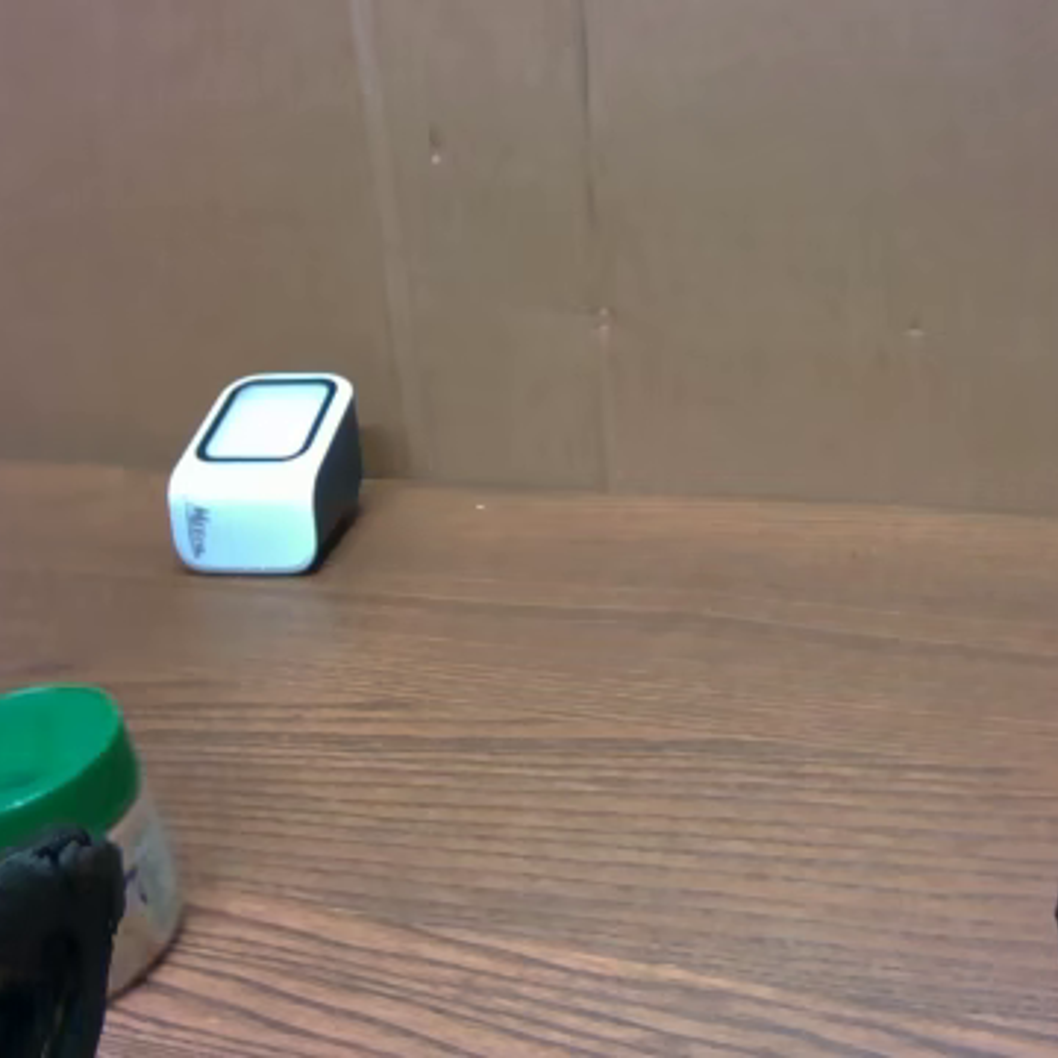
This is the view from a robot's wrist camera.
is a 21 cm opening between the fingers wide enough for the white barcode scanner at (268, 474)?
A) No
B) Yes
B

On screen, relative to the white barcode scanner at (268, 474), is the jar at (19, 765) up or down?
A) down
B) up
A

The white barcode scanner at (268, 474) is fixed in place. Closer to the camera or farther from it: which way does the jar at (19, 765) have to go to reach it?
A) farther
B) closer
A

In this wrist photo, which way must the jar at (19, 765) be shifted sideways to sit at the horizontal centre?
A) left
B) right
B

